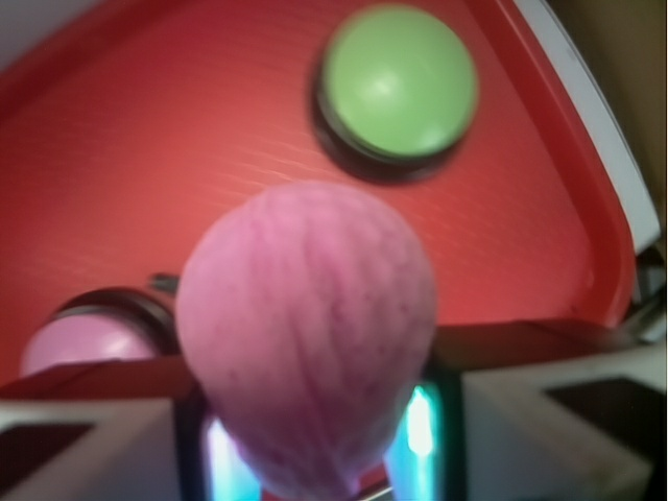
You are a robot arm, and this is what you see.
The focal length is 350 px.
How far from the camera would you say point (497,121) is? Roughly is fine.
Roughly 19 centimeters
Out of point (98,354) and point (248,191), which is closer in?
Point (98,354)
Give me the direct distance from point (497,121) to point (248,191). Roughly is fine.
Roughly 14 centimeters
How far away from the viewer does point (521,222) sit? Roughly is fine.
Roughly 19 centimeters
How far away does point (471,187) sit from the point where this was shot? Roughly is fine.
Roughly 19 centimeters
Checking: how far is point (98,354) from point (60,23)? Roughly is fine.
Roughly 18 centimeters
How much distance separates the camera from point (60,23)? Roughly is fine.
Roughly 17 centimeters
